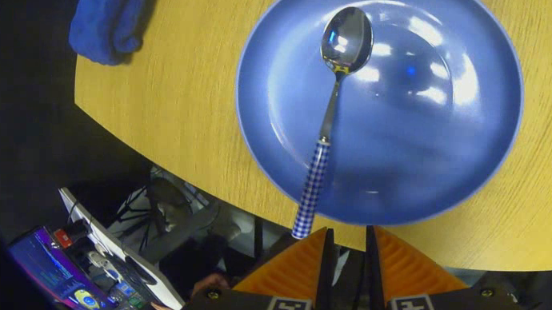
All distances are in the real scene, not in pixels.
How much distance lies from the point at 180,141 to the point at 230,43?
0.134 meters

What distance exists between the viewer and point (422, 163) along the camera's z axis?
17.9cm

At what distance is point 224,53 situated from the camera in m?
0.225

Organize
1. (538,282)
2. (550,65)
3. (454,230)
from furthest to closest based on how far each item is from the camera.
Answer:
(538,282) > (454,230) > (550,65)

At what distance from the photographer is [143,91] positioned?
0.291 meters

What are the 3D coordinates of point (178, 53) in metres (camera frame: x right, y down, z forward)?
(-0.112, -0.117, 0.249)

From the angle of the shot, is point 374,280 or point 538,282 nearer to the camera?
point 374,280

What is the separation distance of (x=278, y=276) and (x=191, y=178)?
21.8 centimetres

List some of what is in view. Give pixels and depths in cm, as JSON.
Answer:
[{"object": "blue plate", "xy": [442, 149], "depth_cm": 16.8}, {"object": "metal spoon", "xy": [333, 101], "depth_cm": 18.9}]

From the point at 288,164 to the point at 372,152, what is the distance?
68 millimetres

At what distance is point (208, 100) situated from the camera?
0.249 meters

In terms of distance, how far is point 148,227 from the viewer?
1.440m

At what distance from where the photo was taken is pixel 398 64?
0.536ft

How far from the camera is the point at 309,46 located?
7.16 inches

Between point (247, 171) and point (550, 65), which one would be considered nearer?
point (550, 65)

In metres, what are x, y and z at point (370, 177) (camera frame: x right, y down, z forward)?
(0.074, 0.022, 0.201)

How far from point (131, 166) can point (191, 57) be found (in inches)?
52.59

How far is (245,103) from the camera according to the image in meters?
0.196
